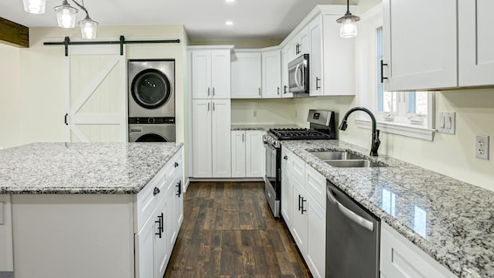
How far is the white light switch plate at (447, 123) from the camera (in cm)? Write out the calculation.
Edges: (445, 111), (445, 133)
Physical span: about 12.4 cm
Apparent span = 133 - 111 = 22 px
Focal length: about 260 px
Depth = focal length * physical span / apparent span = 260 * 12.4 / 22 = 146.5 cm
